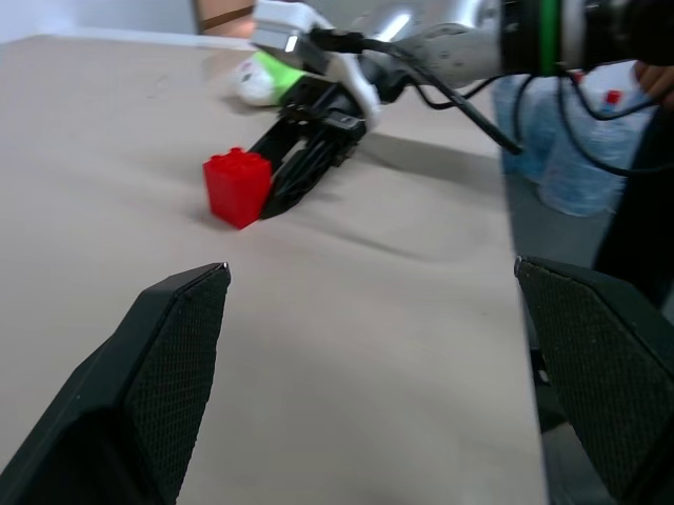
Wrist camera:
Query: Next, the distance between the surface at (261, 110) and the surface at (313, 174).
Result: Roughly 18.5 cm
Query: The surface at (313, 174) — depth?
Result: Roughly 29.0 cm
Query: In the actual world, the surface at (645, 412) is how far from the surface at (409, 19)?
Result: Roughly 31.2 cm
Query: What's the camera's distance to the surface at (645, 412)?
Result: Roughly 6.0 cm
Query: How much distance separates the camera from the surface at (489, 334)?
Result: Roughly 20.4 cm
Query: What depth would a depth sensor at the camera report for the surface at (261, 110)?
Result: Roughly 43.6 cm
Query: Estimate the true distance between the surface at (489, 334) and the surface at (241, 227).
Result: Roughly 16.2 cm
